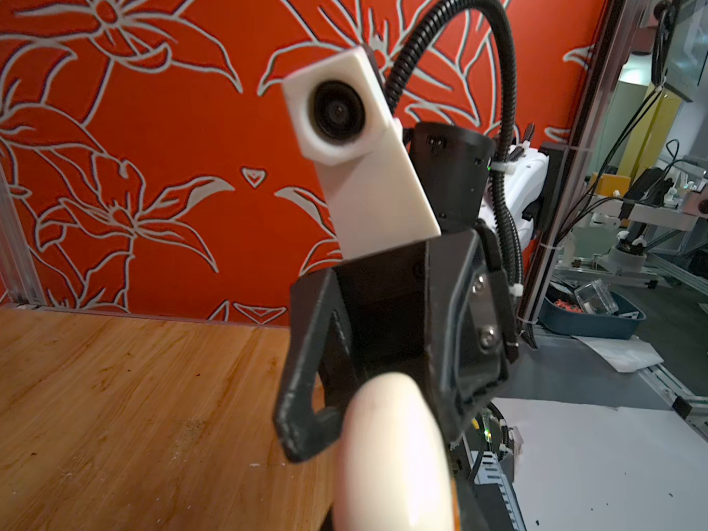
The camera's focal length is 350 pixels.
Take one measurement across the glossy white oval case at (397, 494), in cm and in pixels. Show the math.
True size ≈ 2.3 cm
Edge pixels: (333, 504), (453, 486)
Apparent size = sqrt((453 - 333)^2 + (504 - 486)^2) = 121 px
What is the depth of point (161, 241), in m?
0.686
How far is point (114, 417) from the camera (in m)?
0.457
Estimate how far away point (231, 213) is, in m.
0.672
